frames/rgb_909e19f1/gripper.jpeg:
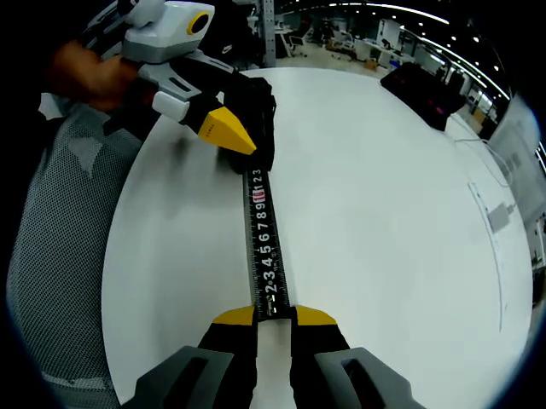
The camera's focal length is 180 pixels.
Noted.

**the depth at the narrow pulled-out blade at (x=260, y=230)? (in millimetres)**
~131 millimeters.

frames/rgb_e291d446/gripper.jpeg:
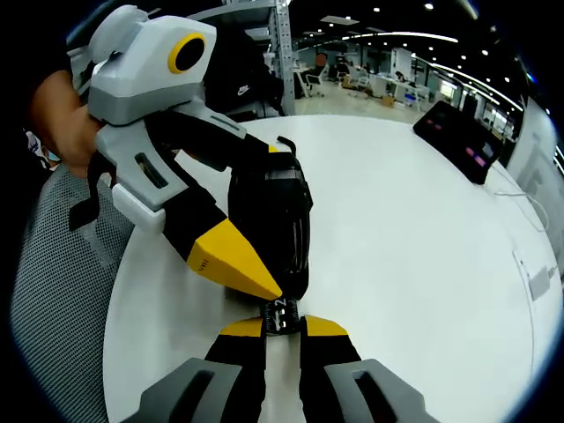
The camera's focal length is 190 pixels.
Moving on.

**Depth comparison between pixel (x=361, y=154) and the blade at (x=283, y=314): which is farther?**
Pixel (x=361, y=154).

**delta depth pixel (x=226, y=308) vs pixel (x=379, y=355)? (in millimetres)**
~37 millimeters.

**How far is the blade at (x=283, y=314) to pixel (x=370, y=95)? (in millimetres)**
~4389 millimeters.

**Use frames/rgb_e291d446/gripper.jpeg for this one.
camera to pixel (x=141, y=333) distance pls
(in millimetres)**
~118 millimeters.

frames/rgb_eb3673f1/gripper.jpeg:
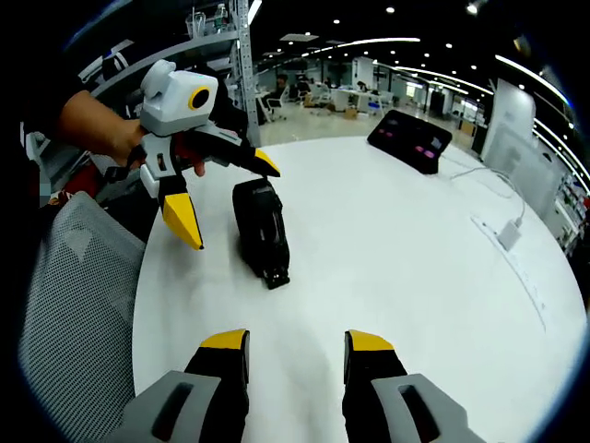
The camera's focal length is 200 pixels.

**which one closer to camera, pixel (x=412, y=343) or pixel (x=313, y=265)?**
Pixel (x=412, y=343).

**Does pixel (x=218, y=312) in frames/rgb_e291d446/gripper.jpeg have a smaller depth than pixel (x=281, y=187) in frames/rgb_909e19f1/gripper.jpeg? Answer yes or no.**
Yes.

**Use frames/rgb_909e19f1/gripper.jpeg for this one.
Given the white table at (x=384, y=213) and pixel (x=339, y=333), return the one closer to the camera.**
Pixel (x=339, y=333).

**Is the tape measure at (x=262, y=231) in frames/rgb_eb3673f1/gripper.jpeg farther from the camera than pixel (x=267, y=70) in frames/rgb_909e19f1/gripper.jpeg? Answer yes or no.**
No.

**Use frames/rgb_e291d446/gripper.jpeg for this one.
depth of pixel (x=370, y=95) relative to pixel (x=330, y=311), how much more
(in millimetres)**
~2818 millimeters.

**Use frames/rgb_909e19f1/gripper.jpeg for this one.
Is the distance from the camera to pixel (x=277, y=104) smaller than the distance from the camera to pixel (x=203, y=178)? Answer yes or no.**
No.

